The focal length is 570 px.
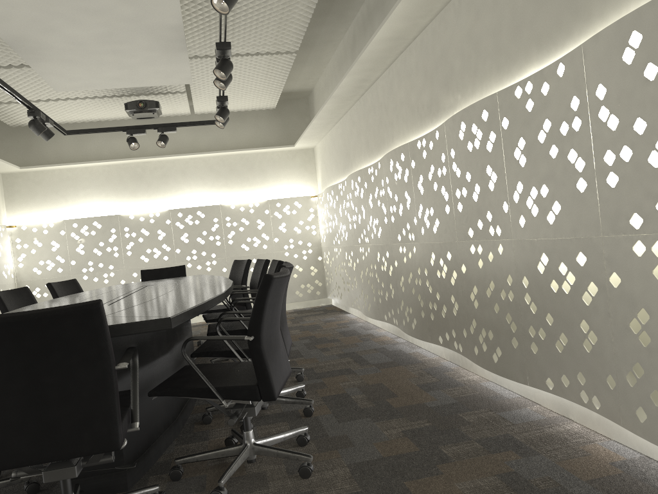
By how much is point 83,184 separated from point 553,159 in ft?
19.7

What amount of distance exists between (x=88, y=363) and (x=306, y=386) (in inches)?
73.5

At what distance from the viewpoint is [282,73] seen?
552 centimetres

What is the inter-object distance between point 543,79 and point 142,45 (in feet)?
7.98

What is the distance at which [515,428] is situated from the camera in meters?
2.33

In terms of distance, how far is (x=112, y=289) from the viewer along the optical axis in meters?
4.21

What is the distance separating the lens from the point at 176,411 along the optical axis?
2.75 m

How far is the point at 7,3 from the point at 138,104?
108 inches

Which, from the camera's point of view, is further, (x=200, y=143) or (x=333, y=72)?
(x=200, y=143)

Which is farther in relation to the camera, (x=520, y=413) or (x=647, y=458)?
(x=520, y=413)

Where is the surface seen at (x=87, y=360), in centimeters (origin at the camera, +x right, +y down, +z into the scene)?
(-70, 33, 165)

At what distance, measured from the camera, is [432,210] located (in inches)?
141

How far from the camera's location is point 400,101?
3942 millimetres

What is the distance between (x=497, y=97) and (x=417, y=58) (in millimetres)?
1174

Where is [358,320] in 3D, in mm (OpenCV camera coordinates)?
(293, 737, 5711)

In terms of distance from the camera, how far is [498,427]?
2355 millimetres

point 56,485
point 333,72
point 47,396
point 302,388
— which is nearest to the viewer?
point 47,396

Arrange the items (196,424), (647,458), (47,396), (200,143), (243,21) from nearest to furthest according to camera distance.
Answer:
(47,396)
(647,458)
(196,424)
(243,21)
(200,143)

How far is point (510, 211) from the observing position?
2.50m

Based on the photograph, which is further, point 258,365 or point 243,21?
point 243,21

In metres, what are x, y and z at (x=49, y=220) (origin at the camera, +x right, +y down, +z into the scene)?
(-3.30, -0.31, 6.72)

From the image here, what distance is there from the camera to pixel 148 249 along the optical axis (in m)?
6.93

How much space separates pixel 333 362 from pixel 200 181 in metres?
3.87
